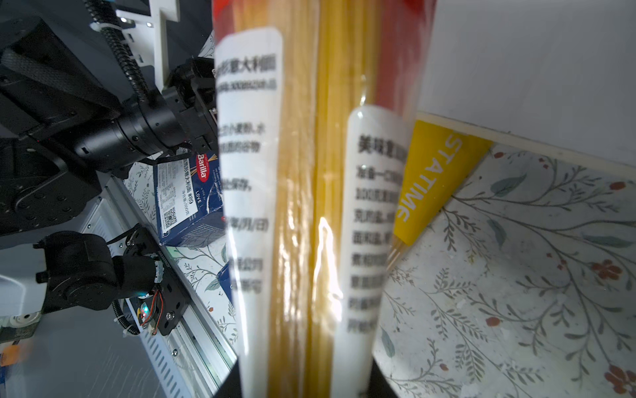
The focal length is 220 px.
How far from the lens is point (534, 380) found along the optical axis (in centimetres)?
18.5

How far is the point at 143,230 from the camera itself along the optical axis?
0.437 meters

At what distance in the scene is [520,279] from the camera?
0.203 m

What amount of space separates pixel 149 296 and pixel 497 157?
0.530 meters

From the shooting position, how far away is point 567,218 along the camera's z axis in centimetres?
19.9

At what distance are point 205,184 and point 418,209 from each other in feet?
0.854

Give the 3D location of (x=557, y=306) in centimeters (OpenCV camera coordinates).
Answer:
(21.4, 8.9, 18.9)

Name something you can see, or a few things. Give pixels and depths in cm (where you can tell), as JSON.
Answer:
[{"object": "red-ended bag", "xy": [299, 172]}, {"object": "wide Barilla box", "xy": [185, 200], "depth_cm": 30.3}]

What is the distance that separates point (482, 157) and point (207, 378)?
1.425 feet

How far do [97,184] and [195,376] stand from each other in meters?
0.275

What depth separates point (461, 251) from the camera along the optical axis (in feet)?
0.741

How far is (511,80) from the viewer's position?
0.607ft

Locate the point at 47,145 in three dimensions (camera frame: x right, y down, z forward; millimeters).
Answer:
(-230, -40, 197)

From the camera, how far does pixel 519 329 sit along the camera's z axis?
19.5 cm

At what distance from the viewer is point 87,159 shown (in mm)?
222

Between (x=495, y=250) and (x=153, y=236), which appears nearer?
(x=495, y=250)

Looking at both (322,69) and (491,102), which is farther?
(491,102)

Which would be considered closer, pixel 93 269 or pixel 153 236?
pixel 93 269
